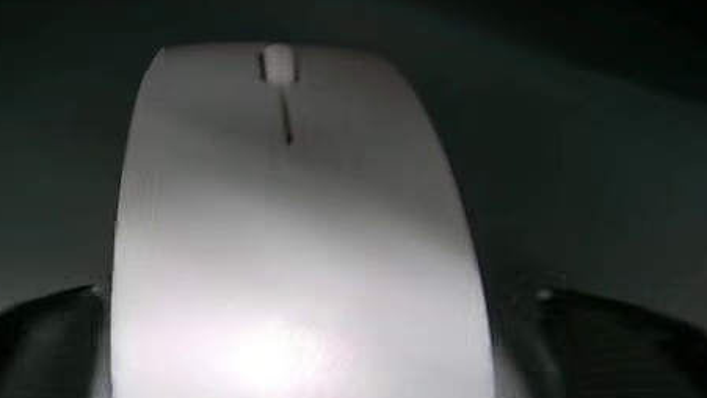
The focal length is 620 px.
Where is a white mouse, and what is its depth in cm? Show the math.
Location: (301, 343)
Edge pixels: (113, 282), (480, 282)
Size in the image = 480 - 113 = 367 px
Actual size ≈ 5.4 cm
Distance = focal length × actual size / size in the image = 620 × 5.4 / 367 = 9.1 cm
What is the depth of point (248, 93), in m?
0.12
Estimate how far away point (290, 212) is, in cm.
9.8
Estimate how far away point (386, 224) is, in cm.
9.8
